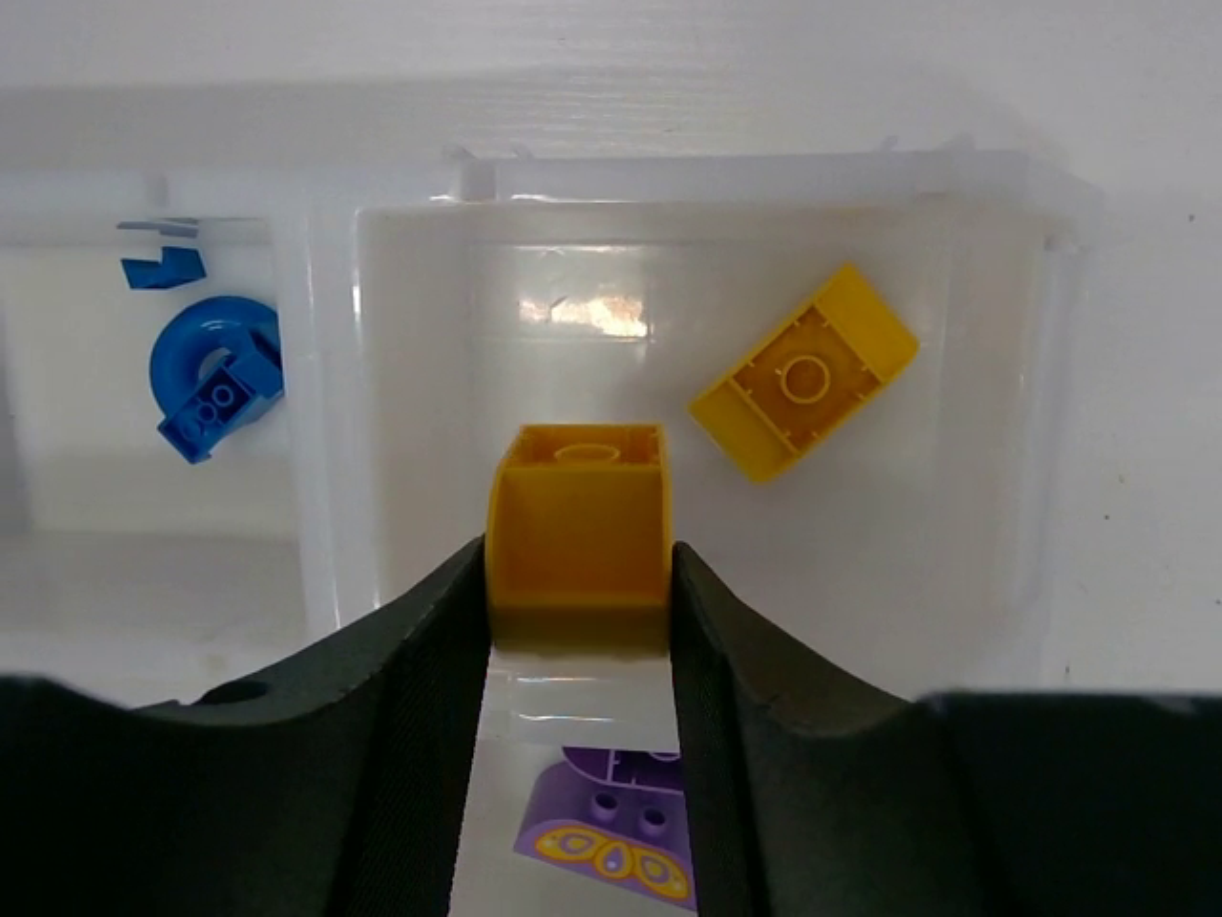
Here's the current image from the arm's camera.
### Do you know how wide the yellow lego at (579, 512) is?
roughly 3.3 cm

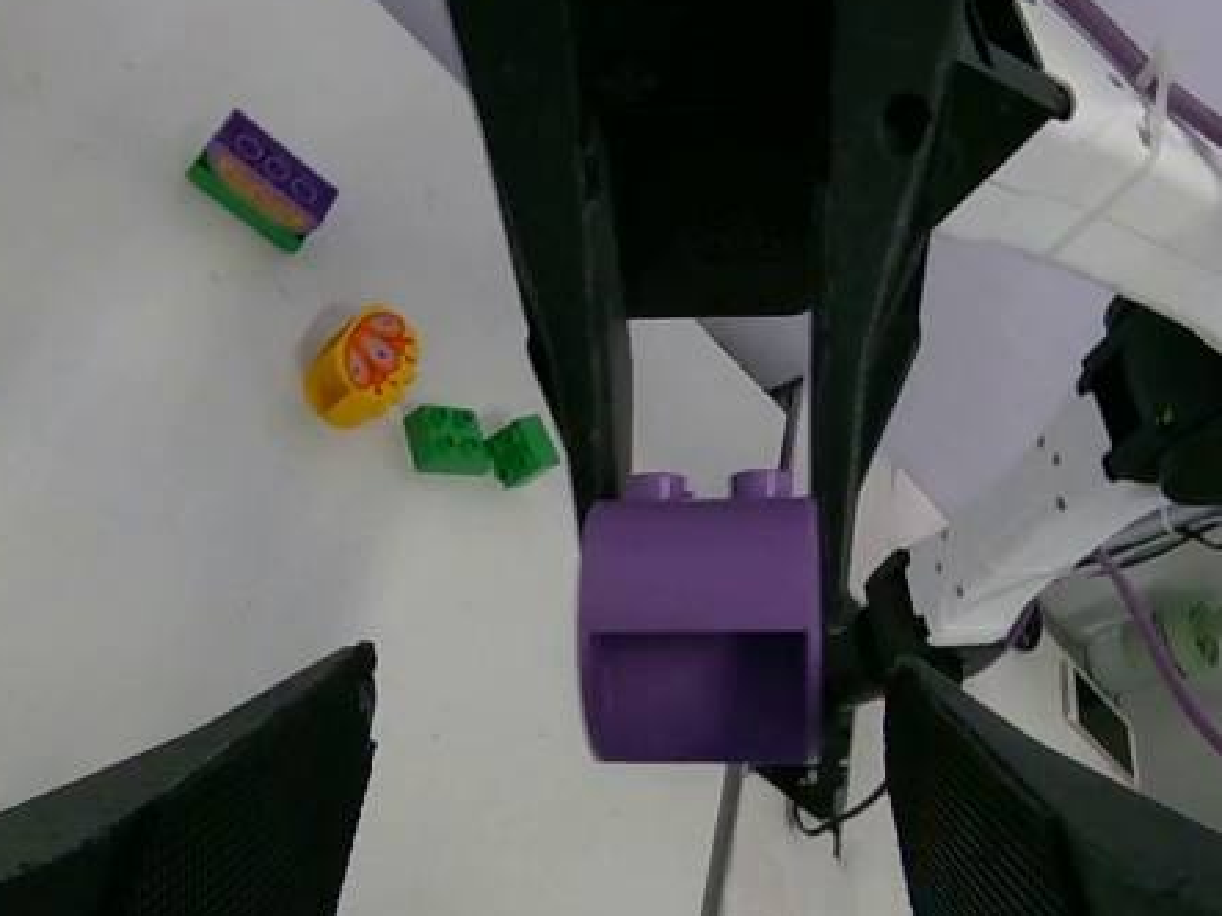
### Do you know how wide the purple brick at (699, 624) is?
roughly 3.3 cm

